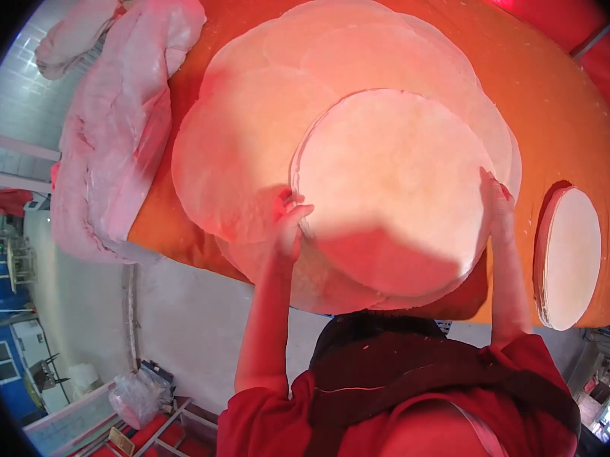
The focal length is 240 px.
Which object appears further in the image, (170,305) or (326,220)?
(170,305)

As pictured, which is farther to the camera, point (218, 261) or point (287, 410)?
point (218, 261)

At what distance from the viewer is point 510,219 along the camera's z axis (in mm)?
288

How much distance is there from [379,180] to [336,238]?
0.123m

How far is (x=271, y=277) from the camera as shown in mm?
308

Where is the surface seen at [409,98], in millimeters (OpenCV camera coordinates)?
(203, -259, 378)

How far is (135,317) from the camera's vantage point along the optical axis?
127.4cm

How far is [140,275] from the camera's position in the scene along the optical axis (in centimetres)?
130.9

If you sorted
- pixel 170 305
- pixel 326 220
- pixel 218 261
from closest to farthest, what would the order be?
1. pixel 326 220
2. pixel 218 261
3. pixel 170 305

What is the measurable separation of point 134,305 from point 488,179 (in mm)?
1942

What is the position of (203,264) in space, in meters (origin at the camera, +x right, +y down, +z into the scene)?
(-0.208, 0.073, 0.444)

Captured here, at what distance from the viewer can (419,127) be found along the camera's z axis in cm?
37.3

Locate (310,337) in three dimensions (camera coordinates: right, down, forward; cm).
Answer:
(2.1, 57.8, 114.4)

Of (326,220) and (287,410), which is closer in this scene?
(287,410)

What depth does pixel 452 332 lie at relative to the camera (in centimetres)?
99.9

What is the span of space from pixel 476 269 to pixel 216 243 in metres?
0.500

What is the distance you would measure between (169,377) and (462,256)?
1843 mm

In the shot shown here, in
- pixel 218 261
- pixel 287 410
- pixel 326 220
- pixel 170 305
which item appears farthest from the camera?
pixel 170 305

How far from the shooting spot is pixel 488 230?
33.2 cm

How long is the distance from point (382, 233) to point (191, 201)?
37.1 cm

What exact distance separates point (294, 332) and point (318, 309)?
0.883m

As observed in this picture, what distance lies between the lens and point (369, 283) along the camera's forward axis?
37.9cm

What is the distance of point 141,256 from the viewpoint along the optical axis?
700 millimetres
